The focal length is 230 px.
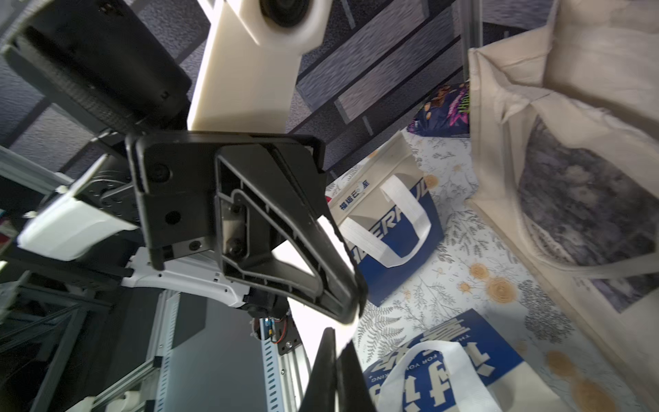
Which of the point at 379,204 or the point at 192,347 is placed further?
the point at 192,347

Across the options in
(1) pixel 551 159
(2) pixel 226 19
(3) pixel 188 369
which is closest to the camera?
(2) pixel 226 19

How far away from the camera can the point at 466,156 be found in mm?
547

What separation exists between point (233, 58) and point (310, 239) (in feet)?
0.264

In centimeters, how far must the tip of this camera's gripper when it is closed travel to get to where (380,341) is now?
40.5

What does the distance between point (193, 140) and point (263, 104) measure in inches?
1.60

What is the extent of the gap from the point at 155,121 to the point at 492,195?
49.9cm

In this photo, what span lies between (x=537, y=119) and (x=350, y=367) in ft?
1.074

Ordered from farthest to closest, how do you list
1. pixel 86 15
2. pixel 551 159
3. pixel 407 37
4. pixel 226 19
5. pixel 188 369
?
1. pixel 188 369
2. pixel 407 37
3. pixel 551 159
4. pixel 86 15
5. pixel 226 19

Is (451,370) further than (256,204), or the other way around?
(451,370)

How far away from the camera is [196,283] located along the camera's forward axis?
0.407 metres

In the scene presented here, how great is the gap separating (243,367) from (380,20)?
0.837 metres

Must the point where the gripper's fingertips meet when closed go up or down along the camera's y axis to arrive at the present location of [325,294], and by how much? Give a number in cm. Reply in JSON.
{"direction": "up", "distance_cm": 1.9}

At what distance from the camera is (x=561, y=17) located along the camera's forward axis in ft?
0.911

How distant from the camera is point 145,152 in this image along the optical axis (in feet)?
0.281

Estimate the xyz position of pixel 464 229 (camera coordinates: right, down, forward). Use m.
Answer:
(0.268, 0.041, 0.470)

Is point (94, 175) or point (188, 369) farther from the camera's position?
point (188, 369)

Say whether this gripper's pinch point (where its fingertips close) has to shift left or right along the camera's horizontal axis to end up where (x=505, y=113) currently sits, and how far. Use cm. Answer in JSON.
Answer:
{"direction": "right", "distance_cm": 19.7}

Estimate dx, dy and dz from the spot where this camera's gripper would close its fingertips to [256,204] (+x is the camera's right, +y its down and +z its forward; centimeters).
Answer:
(-3.3, -5.2, 0.2)

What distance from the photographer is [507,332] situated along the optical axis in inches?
14.27

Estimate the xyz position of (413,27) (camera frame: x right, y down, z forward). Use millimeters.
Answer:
(199, -417, 571)

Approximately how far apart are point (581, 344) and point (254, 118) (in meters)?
0.487

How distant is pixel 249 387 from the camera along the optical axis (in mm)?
525

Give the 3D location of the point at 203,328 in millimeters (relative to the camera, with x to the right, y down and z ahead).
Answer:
(-388, 335, 688)

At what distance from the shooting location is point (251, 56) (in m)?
0.103

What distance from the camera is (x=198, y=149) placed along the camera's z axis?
95 millimetres

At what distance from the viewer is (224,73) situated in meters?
0.101
